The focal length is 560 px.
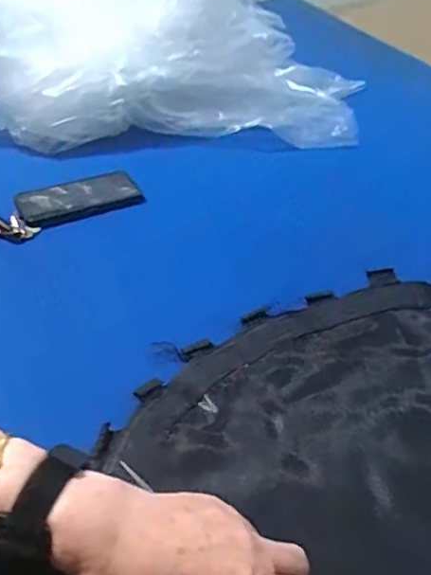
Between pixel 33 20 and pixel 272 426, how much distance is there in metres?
0.729

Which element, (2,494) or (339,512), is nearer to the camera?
(2,494)

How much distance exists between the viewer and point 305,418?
0.531 meters

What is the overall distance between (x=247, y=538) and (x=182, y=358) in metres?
0.247

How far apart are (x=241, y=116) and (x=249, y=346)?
0.454 metres

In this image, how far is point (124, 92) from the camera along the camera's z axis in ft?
2.780

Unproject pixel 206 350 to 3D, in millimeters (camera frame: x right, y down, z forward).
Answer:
(-10, 64, 565)

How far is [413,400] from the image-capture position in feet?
1.808

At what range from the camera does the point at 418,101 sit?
1105 mm

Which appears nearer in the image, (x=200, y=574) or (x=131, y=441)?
(x=200, y=574)

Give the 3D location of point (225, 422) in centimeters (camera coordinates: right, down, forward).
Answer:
(0.9, 12.4, 51.4)

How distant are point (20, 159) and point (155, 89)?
0.239 metres

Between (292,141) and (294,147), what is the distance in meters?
0.010

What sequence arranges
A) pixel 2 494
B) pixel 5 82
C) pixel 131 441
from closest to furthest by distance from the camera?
pixel 2 494, pixel 131 441, pixel 5 82

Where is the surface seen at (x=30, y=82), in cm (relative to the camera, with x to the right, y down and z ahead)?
(-27.0, -29.8, 81.4)

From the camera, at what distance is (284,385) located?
1.820 ft

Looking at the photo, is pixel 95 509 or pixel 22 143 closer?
pixel 95 509

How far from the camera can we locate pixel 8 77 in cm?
81.7

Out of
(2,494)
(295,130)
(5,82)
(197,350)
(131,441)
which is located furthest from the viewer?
(295,130)

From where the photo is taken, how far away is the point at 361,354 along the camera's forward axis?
0.583 m

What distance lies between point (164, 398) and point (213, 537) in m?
0.203

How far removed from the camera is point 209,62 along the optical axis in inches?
36.70

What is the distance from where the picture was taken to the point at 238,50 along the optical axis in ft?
3.142
